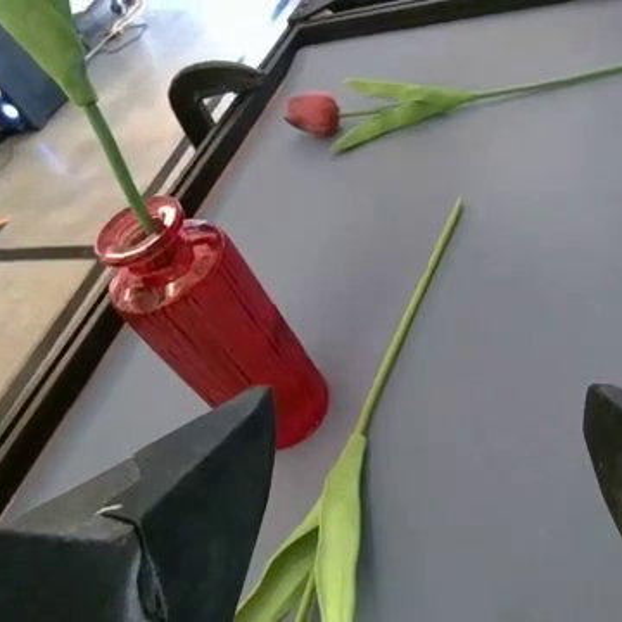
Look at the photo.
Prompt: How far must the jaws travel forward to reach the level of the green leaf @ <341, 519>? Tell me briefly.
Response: 9.6 cm forward.

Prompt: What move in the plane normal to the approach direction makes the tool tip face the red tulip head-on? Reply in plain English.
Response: 6.4 cm left and 5.8 cm up to line up with the red tulip.

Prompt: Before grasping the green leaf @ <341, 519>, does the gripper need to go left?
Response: yes

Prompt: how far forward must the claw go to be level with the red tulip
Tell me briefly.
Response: Around 37.9 cm forward.

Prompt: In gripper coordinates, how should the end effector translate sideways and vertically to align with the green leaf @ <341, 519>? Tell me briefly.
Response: Move 2.6 cm left and 10.5 cm down.

